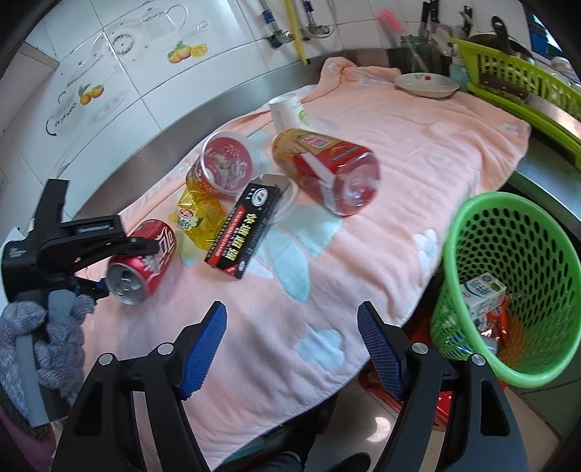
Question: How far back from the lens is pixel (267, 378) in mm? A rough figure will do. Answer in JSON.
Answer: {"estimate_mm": 158}

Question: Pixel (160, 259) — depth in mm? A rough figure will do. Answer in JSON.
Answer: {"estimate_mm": 218}

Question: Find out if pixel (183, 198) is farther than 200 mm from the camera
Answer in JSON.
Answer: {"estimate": true}

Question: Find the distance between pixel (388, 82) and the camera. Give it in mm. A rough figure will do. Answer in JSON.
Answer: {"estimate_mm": 461}

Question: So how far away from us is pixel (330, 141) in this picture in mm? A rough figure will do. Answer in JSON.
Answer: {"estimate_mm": 219}

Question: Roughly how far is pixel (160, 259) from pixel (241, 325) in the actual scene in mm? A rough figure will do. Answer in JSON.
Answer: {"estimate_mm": 117}

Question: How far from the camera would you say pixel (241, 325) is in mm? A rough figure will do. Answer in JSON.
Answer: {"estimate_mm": 195}

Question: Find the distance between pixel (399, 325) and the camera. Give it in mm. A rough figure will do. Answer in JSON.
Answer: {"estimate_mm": 190}

